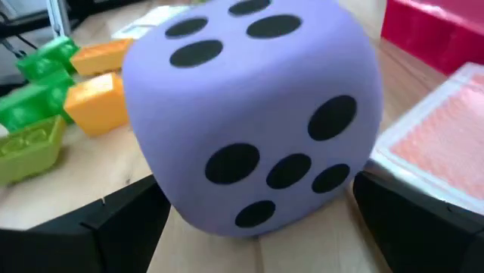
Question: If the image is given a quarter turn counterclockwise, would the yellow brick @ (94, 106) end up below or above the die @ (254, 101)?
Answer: Below

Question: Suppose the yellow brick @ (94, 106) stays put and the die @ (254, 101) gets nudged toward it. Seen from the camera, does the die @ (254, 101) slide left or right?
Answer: Left

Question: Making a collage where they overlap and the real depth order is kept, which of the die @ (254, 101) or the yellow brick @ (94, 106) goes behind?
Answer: The yellow brick

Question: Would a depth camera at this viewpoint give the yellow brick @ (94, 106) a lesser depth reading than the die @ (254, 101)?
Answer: No

